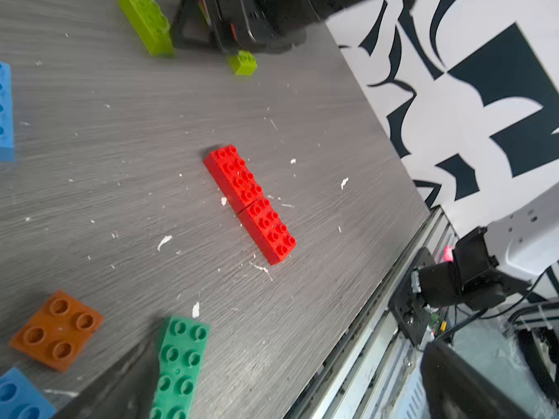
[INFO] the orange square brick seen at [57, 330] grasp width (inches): 1.3
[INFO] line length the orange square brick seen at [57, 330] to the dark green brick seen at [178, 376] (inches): 3.1
